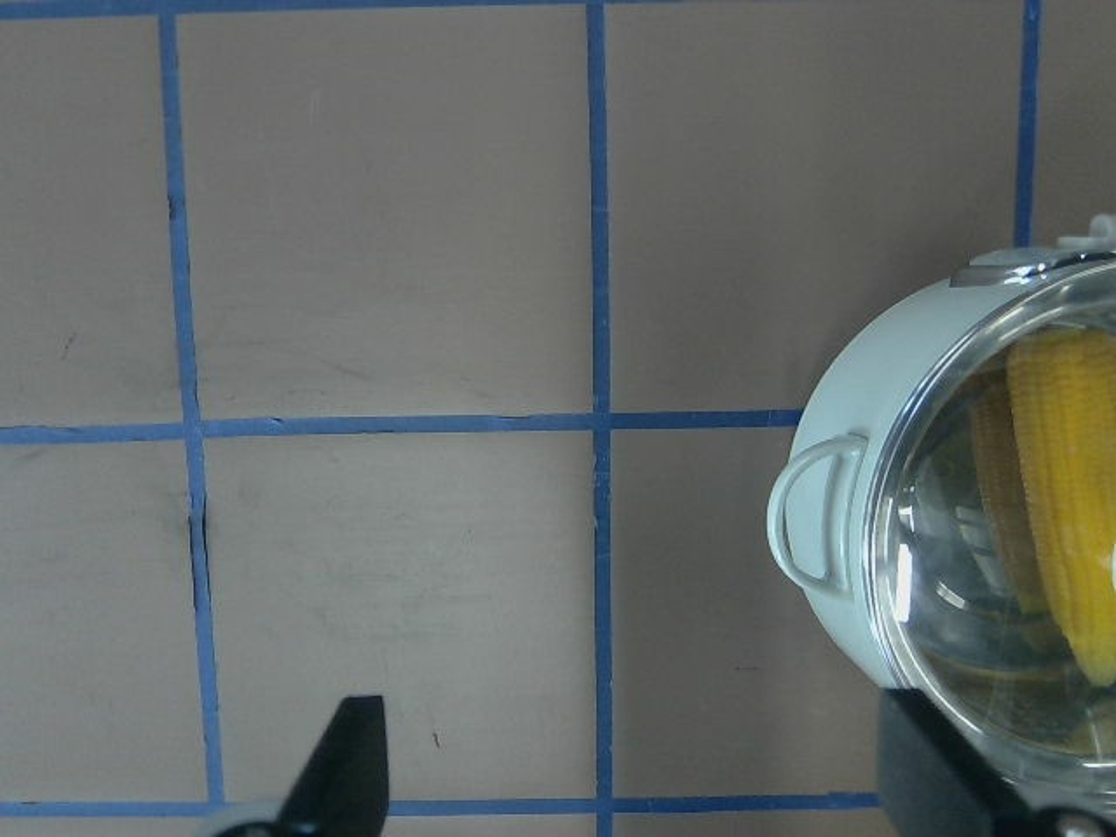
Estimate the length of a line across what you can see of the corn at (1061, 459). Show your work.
Real span ≈ 15.4 cm
Opposite edges: (1061, 330), (1061, 630)
Apparent span = 630 − 330 = 300 px
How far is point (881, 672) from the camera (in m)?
0.355
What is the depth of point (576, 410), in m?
0.471
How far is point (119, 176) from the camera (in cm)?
45.9
